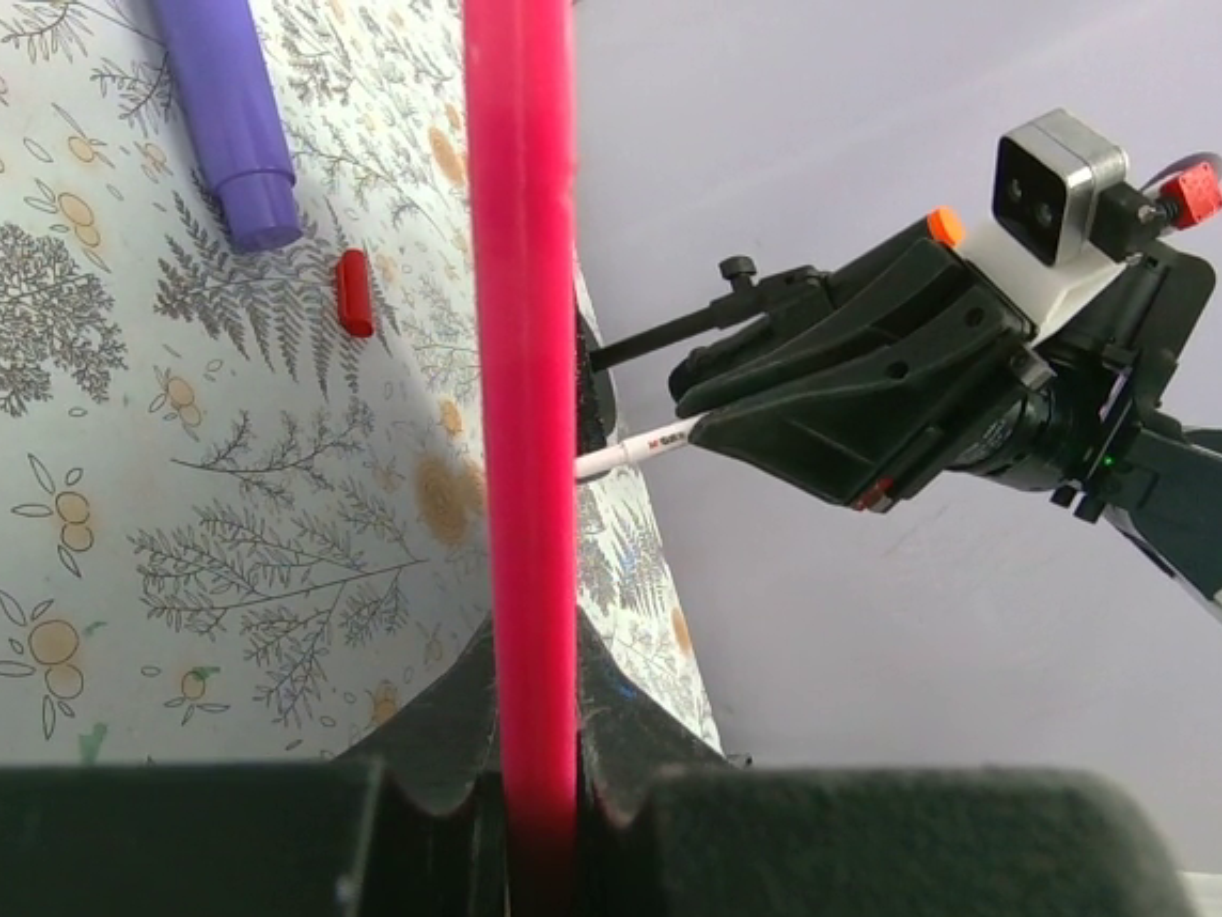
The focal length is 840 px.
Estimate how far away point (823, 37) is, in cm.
73.3
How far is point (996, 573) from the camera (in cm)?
68.5
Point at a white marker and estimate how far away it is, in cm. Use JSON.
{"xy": [661, 439], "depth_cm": 33.8}
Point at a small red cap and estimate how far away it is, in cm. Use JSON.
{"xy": [351, 272], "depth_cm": 37.1}
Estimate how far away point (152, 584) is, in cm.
23.3
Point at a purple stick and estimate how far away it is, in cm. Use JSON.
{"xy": [218, 69], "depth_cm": 29.5}
